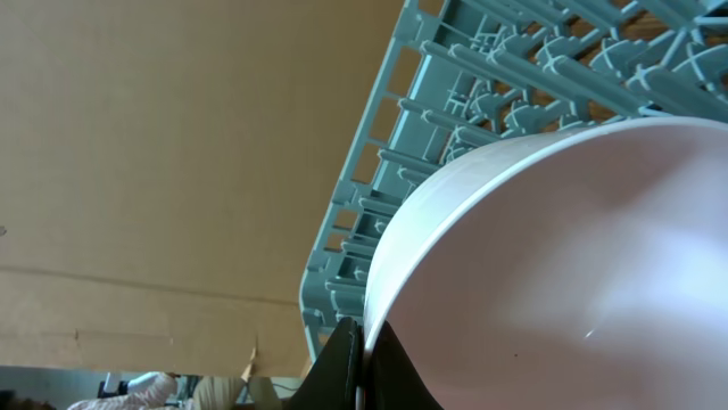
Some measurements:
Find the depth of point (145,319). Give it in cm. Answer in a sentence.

Looking through the camera, point (145,319) is about 50.7cm away.

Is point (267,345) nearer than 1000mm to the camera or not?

Yes.

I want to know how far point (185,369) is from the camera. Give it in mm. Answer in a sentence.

In this image, the depth of point (185,369) is roughly 556mm.

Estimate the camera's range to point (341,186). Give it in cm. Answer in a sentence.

In camera coordinates, point (341,186) has a depth of 42.8cm.

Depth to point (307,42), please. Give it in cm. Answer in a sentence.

Point (307,42) is at a depth of 44.3cm.

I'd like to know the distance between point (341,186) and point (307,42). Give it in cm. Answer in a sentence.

Taking depth into account, point (341,186) and point (307,42) are 17.9cm apart.

